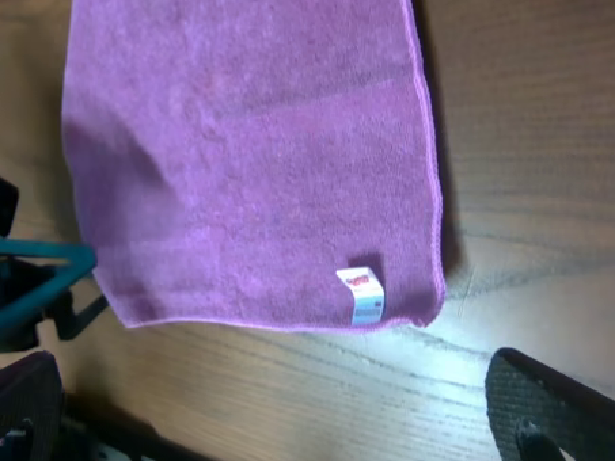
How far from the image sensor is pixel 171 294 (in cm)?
34.4

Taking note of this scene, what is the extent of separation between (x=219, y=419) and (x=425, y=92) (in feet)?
0.953

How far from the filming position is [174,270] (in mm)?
336

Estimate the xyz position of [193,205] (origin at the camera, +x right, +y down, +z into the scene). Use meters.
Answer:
(-0.082, -0.018, 0.310)

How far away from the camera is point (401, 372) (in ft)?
0.870

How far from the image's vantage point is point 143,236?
1.128 feet

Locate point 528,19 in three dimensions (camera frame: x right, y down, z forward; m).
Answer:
(0.093, -0.090, 0.193)

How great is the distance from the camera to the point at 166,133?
306 millimetres

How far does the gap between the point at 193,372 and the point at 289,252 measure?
15.2 centimetres

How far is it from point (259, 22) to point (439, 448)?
269mm

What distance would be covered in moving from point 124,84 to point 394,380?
0.906ft

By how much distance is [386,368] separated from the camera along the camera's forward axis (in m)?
0.269

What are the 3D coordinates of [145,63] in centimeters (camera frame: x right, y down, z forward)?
(-11.4, -11.8, 29.9)

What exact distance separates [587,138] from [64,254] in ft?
0.933

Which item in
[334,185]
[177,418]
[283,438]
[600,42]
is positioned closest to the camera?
[600,42]

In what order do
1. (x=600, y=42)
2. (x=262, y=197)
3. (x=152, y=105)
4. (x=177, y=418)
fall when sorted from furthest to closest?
1. (x=177, y=418)
2. (x=152, y=105)
3. (x=262, y=197)
4. (x=600, y=42)

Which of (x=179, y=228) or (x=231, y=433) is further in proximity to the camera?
(x=231, y=433)

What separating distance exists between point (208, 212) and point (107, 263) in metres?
0.134

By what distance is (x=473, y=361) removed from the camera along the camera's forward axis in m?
0.243

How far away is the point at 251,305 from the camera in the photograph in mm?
307

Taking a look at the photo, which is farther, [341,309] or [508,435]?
[341,309]

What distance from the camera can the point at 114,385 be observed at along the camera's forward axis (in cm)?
42.0

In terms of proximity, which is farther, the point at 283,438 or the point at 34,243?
the point at 283,438
